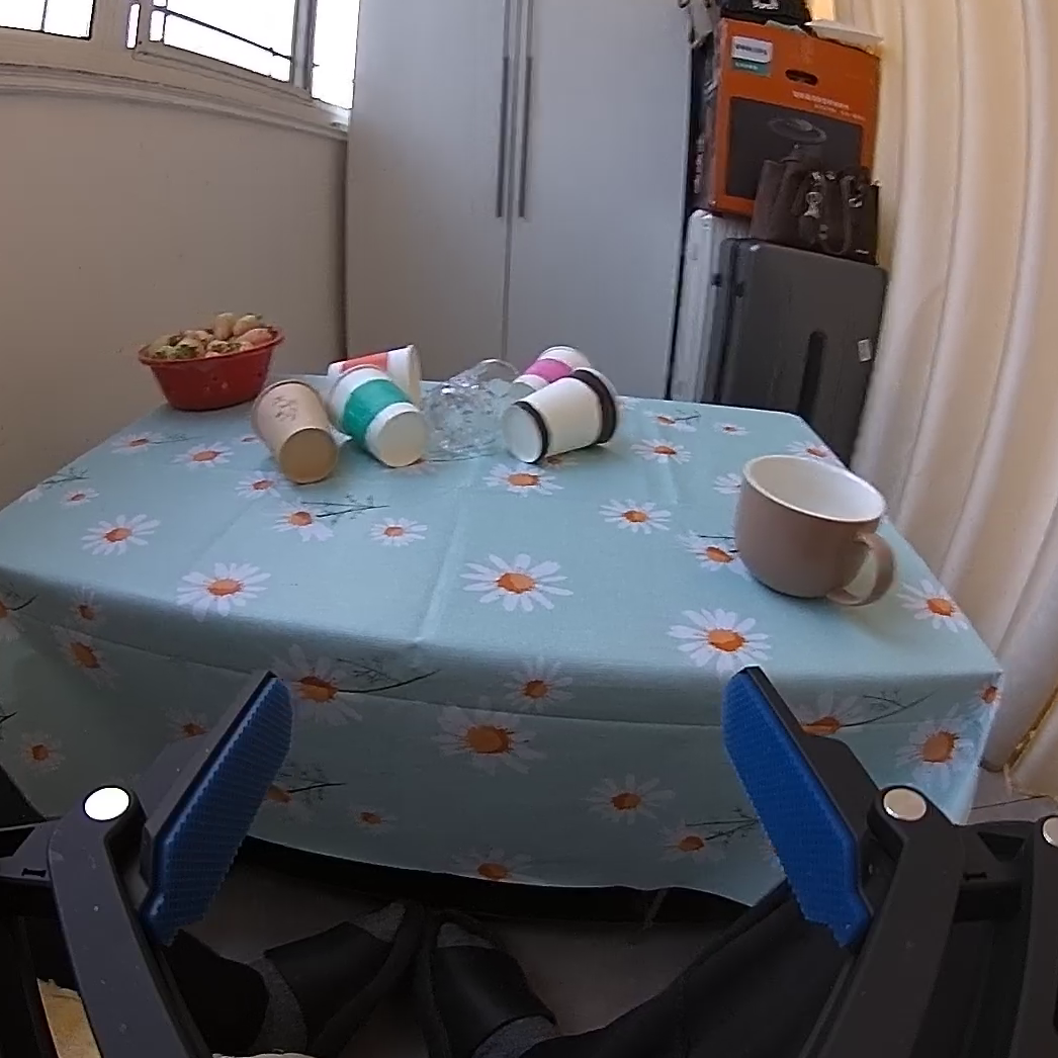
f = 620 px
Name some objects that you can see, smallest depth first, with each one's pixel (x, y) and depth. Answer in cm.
beige ceramic mug: [806, 527], 34.2 cm
brown paper cup: [290, 417], 49.6 cm
red white paper cup: [365, 404], 53.6 cm
red white paper cup: [578, 410], 55.3 cm
red white paper cup: [402, 364], 63.6 cm
red white paper cup: [556, 362], 64.5 cm
red bowl: [236, 377], 66.5 cm
orange cardboard box: [770, 92], 117.6 cm
dark gray suitcase: [797, 330], 124.5 cm

